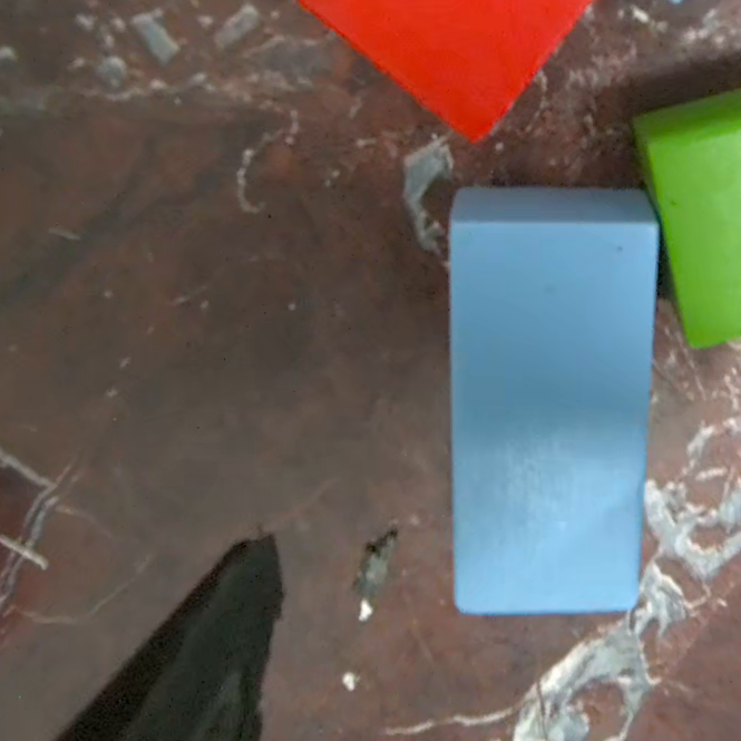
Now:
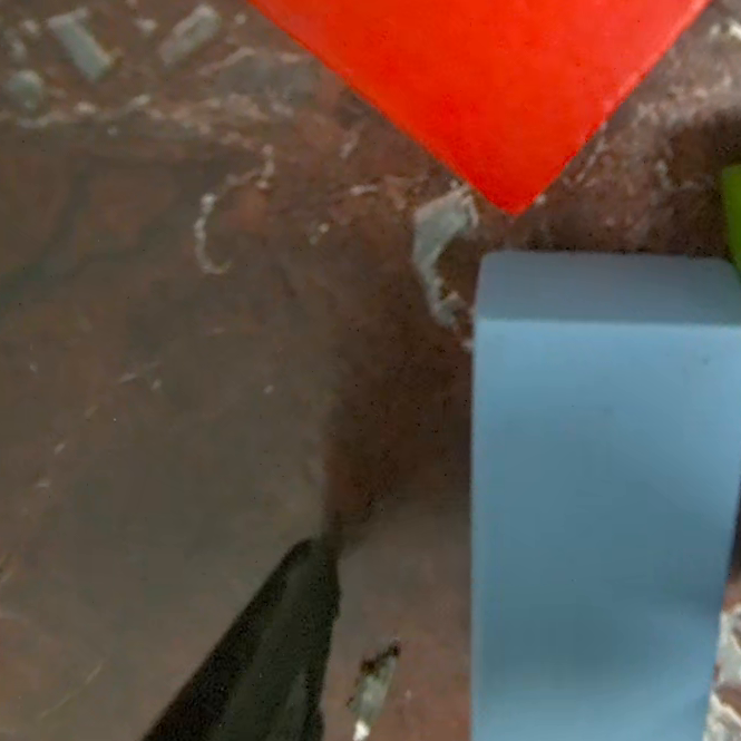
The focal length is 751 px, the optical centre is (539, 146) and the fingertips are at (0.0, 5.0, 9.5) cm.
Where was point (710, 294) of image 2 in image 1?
[622, 204]
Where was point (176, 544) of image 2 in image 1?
[214, 442]
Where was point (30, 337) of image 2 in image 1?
[106, 268]
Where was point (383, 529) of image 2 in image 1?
[381, 425]
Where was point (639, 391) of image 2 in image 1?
[571, 273]
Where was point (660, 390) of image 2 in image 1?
[587, 272]
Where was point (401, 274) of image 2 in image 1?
[395, 209]
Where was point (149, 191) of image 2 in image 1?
[203, 147]
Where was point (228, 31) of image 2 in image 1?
[266, 24]
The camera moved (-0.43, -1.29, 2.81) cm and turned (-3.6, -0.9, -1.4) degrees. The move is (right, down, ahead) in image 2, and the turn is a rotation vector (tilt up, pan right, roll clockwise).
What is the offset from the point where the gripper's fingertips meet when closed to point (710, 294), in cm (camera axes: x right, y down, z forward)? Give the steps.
Match in image 1: (622, 204)
Lens distortion: small
With the camera's turn undone = (622, 204) rotated by (3.6, 0.9, 1.4) degrees = (633, 159)
Parallax in y = 159 - 294 = -135 px
Pixels from centre = 159 - 146 = 13 px
Depth = (focal length * move down - pixels from centre * move ahead) / parallax = (751 * (-1.29) - 13 * 2.81) / (-135) = (-968.79 - 36.53) / (-135) = -1005.32 / (-135) = 7.4 cm
Right of the camera = (x - centre x) * depth / focal length = (710 - 539) * 7.4 / 751 = 1.7 cm
Down from the camera = (y - centre y) * depth / focal length = (294 - 146) * 7.4 / 751 = 1.5 cm
From the fingertips = (right, down, depth) - fingertips = (1.7, 1.5, 7.4) - (0.0, 5.0, 9.5) = (1.7, -3.5, -2.1) cm
Between the fingers? no
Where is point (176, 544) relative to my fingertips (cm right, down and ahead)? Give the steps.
Match in image 1: (214, 442)
Lens distortion: small
With the camera's turn undone = (214, 442) rotated by (3.6, 0.9, 1.4) degrees = (228, 379)
Parallax in y = 379 - 544 = -165 px
Pixels from centre = 379 - 146 = 233 px
Depth = (focal length * move down - pixels from centre * move ahead) / parallax = (751 * (-1.29) - 233 * 2.81) / (-165) = (-968.79 - 654.73) / (-165) = -1623.52 / (-165) = 9.8 cm
Right of the camera ~ -4.8 cm
Down from the camera ~ 4.9 cm
From the fingertips = (right, down, depth) - fingertips = (-4.8, 4.9, 9.8) - (0.0, 5.0, 9.5) = (-4.8, -0.1, 0.3) cm
Between the fingers? maybe
